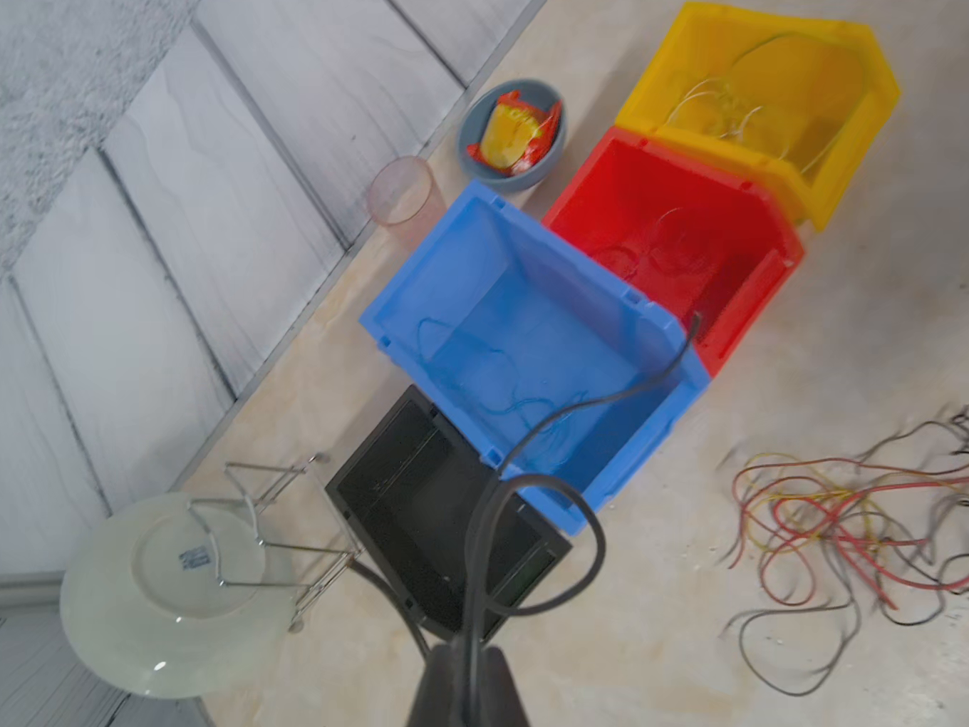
[request] Suppose a robot must pull the yellow bin near (770, 92), not push it, so it ends up further off-centre in the image. Which side of the yellow bin near (770, 92) should the gripper hold, left or right?
[reply] right
[request] Would turning the camera to the right make the yellow bin near (770, 92) drift toward the edge of the frame?
[reply] no
